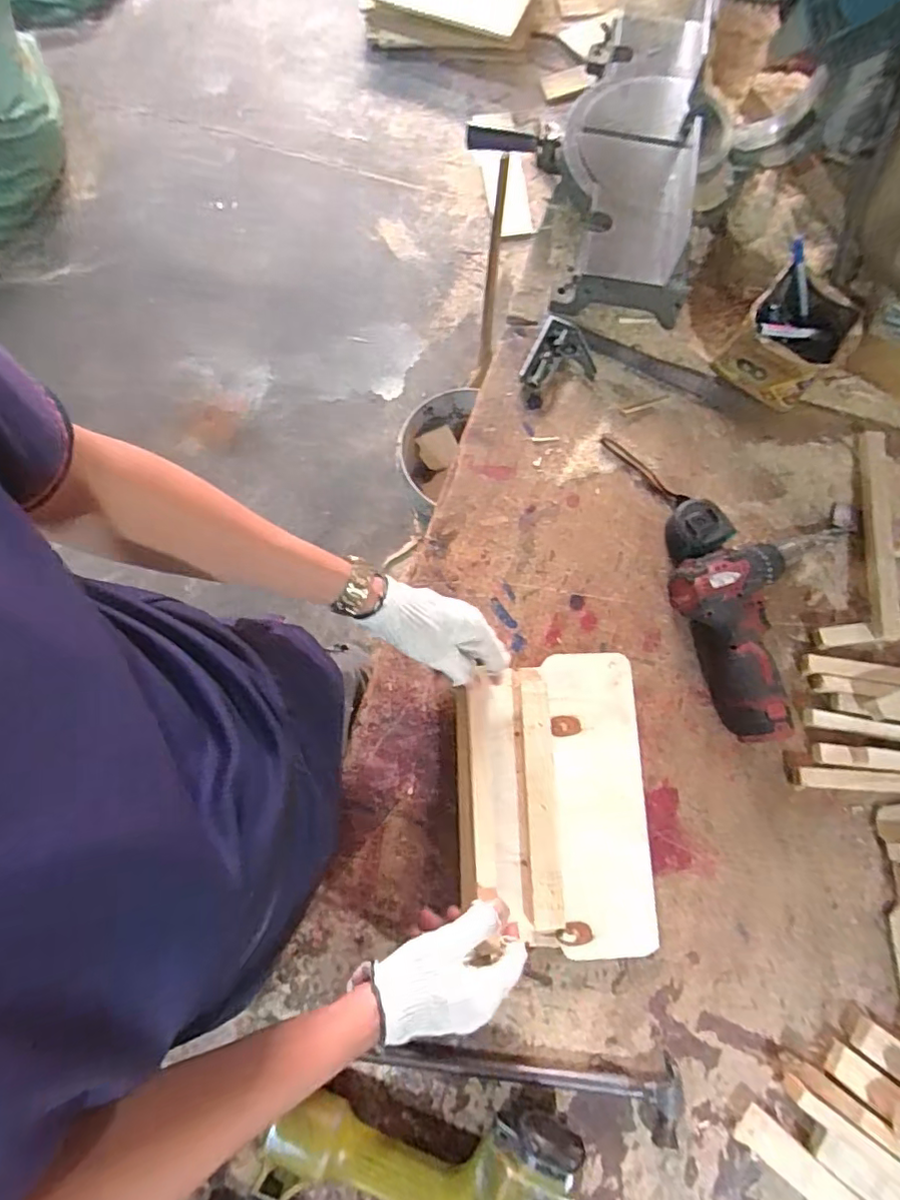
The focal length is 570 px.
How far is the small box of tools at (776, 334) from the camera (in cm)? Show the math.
Edge pixels: (803, 243), (716, 375)
Real size ≈ 18.4 cm
Apparent size = √((803 - 716)² + (375 - 243)²) = 158 px
Depth = focal length · real size / apparent size = 570 · 18.4 / 158 = 66.4 cm
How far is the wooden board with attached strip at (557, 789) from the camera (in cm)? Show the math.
Edge pixels: (551, 655), (583, 960)
Real size ≈ 30.3 cm
Apparent size = √((583 - 551)² + (960 - 655)²) = 307 px
Depth = focal length · real size / apparent size = 570 · 30.3 / 307 = 56.3 cm
